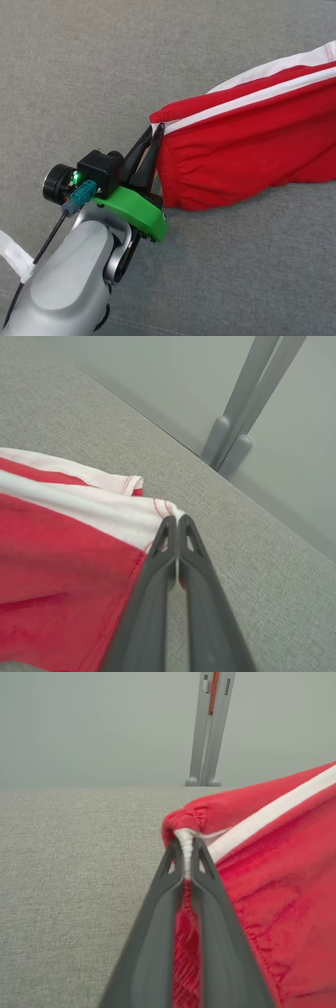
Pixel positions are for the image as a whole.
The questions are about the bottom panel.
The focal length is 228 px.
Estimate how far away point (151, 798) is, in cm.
33.4
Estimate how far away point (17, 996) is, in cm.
13.6
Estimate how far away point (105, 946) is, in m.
0.16
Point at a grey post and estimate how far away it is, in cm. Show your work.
Position in the image: (210, 728)
Opposite edges: (194, 727), (223, 730)
Size in the image = √((223 − 194)² + (730 − 727)²) = 29 px
Actual size ≈ 7.9 cm
Distance = focal length × actual size ÷ size in the image = 228 × 7.9 ÷ 29 = 62.1 cm
